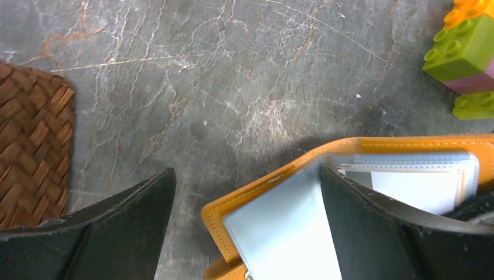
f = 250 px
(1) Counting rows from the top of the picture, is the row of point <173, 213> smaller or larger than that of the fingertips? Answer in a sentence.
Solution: The row number is larger for point <173, 213>.
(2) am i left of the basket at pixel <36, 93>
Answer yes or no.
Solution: no
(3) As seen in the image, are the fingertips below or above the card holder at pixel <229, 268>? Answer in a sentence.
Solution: The fingertips appear above the card holder at pixel <229, 268> in the image.
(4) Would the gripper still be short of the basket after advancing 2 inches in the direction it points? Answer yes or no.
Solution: no
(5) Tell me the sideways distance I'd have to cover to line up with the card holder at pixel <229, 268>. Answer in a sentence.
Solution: Relative to the jaws, the side-to-side position of the card holder at pixel <229, 268> is 0.4 inches to the left.
